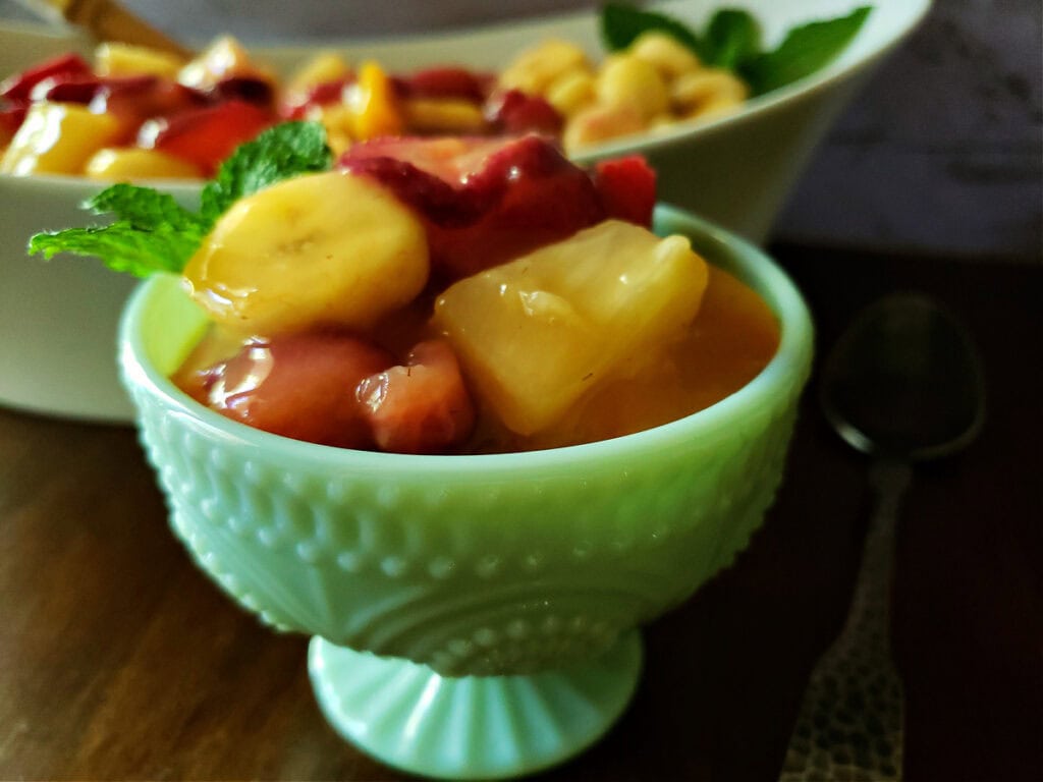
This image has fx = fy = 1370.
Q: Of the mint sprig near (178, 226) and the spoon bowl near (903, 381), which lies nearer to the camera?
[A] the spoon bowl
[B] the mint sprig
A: [B]
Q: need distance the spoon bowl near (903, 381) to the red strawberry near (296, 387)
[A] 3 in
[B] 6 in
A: [B]
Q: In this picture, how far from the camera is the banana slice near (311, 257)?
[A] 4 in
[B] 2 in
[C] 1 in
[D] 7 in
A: [D]
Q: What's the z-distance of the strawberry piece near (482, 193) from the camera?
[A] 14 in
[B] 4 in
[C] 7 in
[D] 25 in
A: [C]
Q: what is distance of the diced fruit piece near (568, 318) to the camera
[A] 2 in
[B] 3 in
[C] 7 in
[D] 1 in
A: [C]
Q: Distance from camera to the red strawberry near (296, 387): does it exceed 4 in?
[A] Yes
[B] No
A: [A]
